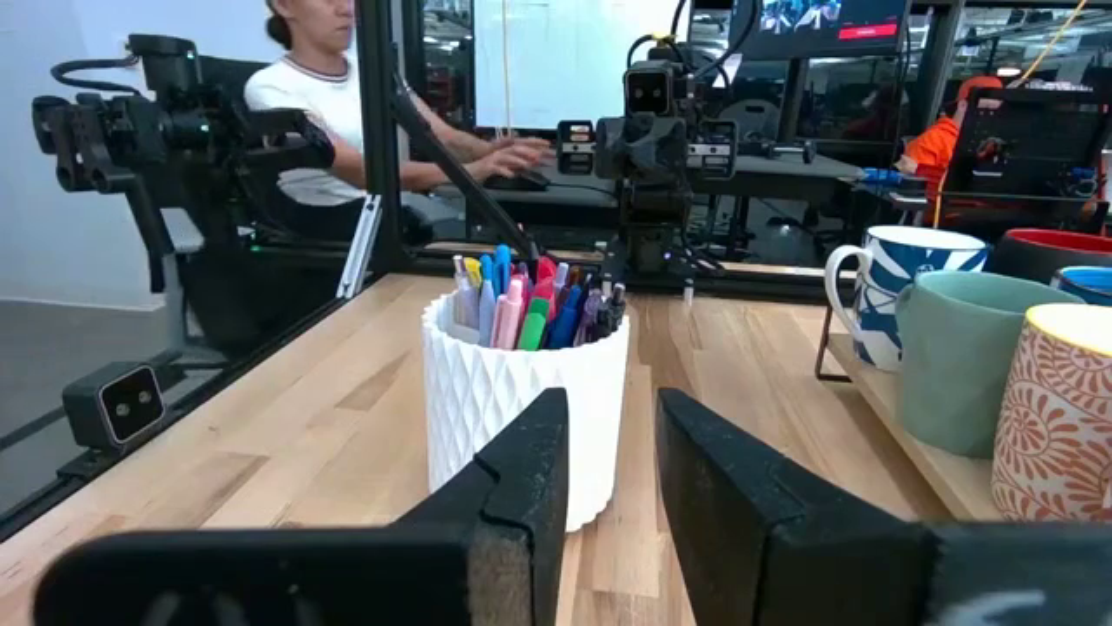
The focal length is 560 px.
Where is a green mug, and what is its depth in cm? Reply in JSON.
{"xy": [963, 306], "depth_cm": 32.9}
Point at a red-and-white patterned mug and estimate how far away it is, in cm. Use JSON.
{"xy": [1052, 461], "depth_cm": 26.5}
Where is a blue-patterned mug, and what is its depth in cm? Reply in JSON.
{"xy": [906, 251], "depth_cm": 42.1}
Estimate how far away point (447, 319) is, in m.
0.34
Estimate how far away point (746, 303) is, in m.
0.73
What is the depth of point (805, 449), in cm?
42.6
